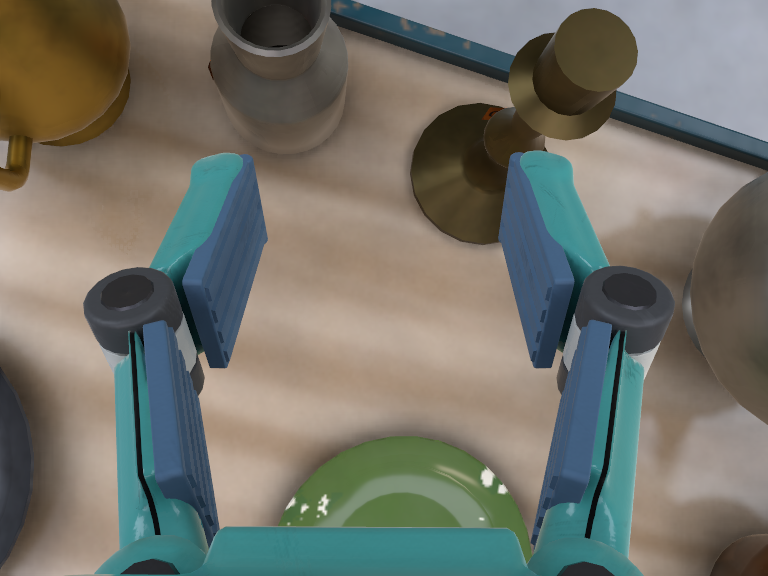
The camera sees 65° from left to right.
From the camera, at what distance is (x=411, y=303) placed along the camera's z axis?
0.342 meters

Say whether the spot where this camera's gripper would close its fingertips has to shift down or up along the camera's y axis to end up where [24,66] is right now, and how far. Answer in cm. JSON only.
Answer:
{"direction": "up", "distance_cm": 7.7}

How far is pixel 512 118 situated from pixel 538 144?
20mm

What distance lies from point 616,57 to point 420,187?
5.90 inches

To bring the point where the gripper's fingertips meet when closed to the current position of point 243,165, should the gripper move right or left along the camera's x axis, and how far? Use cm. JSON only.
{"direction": "left", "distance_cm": 3.1}

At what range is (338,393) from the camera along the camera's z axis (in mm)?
332

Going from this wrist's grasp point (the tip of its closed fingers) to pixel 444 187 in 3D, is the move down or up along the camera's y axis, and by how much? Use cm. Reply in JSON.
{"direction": "up", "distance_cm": 4.2}

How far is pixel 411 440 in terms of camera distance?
0.320 m

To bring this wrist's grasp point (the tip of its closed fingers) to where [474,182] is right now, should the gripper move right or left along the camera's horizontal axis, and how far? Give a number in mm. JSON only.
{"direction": "right", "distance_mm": 50}

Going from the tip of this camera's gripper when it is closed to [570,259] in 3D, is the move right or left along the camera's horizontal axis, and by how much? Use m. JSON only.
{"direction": "right", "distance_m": 0.035}

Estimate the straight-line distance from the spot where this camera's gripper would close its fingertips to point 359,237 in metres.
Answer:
0.208

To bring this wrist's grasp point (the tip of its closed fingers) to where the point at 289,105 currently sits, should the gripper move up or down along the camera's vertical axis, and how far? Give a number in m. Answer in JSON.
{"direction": "up", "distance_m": 0.073}

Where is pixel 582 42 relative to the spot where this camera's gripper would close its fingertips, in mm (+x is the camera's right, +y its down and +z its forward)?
(69, -70, 69)

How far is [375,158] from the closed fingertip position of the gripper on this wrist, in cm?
22.1

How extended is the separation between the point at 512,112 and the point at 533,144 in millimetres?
18

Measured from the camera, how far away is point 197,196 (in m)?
0.124

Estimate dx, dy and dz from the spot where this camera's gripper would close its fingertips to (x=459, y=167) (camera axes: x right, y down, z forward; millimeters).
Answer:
(42, -53, 196)

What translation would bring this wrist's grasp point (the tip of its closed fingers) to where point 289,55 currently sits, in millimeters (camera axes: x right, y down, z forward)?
(-38, -81, 110)

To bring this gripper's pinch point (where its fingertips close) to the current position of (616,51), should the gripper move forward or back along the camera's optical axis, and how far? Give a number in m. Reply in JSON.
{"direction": "forward", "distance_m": 0.070}

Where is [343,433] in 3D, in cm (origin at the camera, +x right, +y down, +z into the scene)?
(-2.2, 8.0, 33.1)
